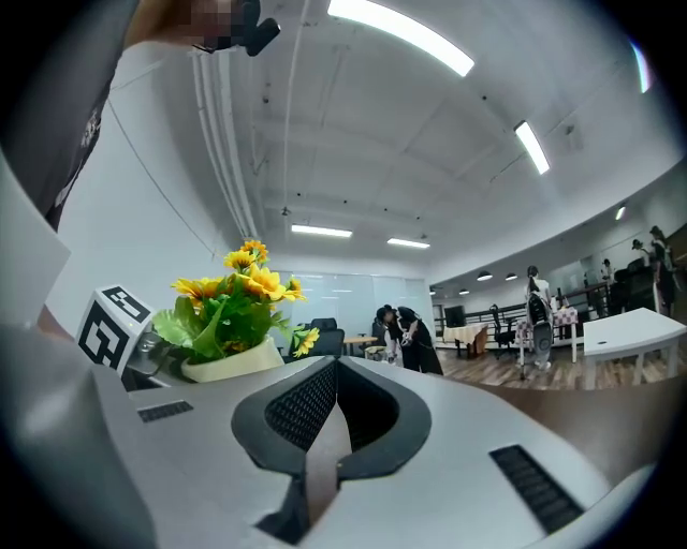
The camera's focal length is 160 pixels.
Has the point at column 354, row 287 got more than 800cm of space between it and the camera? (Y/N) N
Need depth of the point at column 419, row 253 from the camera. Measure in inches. ~222.3in
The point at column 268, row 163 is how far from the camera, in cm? ~256.5cm
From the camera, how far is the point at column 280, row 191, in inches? ~130.5in
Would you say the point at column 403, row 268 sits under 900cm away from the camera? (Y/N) Y
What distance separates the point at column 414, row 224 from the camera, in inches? ~174.5in
